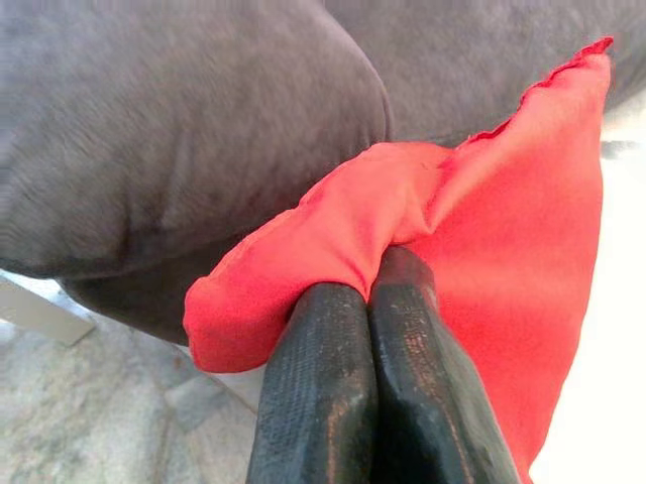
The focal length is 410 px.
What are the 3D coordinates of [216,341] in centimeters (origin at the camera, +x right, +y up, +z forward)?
(-2.2, -2.0, 8.3)

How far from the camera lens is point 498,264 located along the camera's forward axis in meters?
0.117

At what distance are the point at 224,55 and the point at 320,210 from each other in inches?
5.69

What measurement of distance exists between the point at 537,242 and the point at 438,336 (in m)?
0.083

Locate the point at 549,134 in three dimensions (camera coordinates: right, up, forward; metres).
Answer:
(0.069, 0.033, 0.125)

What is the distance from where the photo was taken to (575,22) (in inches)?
17.76

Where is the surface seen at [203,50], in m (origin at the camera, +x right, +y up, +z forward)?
(-0.056, 0.089, 0.189)

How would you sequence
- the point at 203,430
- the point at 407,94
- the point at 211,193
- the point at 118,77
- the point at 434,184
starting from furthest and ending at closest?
1. the point at 203,430
2. the point at 407,94
3. the point at 211,193
4. the point at 118,77
5. the point at 434,184

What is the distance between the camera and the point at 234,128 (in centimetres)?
19.4

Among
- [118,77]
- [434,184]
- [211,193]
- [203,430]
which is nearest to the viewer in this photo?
[434,184]

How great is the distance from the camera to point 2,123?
0.519 ft

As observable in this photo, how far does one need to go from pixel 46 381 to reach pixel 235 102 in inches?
27.48

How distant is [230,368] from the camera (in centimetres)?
9.1

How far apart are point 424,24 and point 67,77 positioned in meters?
0.347

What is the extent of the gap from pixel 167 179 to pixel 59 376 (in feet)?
2.179

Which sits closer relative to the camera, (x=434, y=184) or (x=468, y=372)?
(x=468, y=372)

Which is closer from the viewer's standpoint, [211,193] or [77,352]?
[211,193]

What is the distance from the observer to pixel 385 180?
3.60 inches

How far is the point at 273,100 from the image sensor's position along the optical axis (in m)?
0.205

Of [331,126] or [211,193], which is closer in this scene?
[211,193]

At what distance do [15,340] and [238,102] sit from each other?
747 millimetres

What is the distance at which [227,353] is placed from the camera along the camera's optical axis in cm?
8.6

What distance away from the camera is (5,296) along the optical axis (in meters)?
0.525
